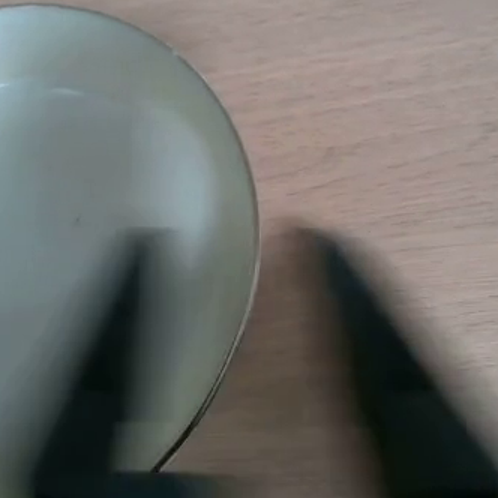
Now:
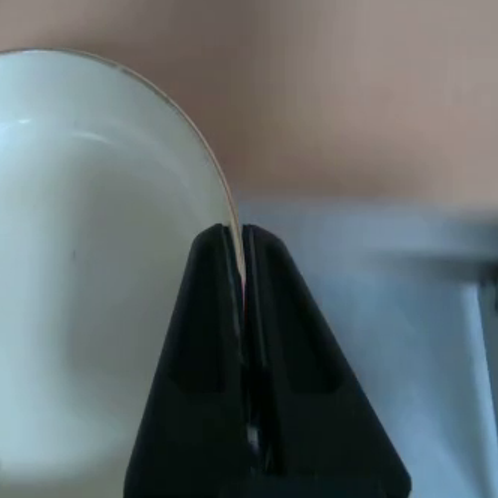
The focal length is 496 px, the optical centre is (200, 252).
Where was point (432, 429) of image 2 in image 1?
out of view
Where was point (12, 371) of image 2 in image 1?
out of view
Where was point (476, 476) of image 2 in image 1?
out of view
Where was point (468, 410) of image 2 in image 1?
out of view
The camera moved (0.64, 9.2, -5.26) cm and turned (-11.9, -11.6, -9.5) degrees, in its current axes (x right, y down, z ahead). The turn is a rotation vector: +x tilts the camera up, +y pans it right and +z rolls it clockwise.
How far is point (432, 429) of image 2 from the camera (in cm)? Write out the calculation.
In image 1: out of view, so can't triangulate
Depth: about 76.2 cm
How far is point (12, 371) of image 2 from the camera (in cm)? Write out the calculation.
In image 1: out of view, so can't triangulate
Depth: about 15.2 cm
